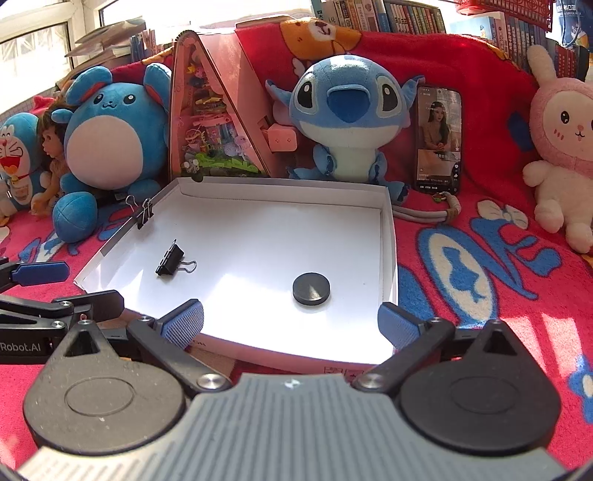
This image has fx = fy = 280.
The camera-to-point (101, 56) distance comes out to 14 inches.
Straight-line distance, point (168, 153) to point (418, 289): 15 inches.
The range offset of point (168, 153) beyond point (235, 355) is 7 inches.
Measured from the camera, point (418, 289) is 9 inches away.
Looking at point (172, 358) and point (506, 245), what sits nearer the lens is point (172, 358).
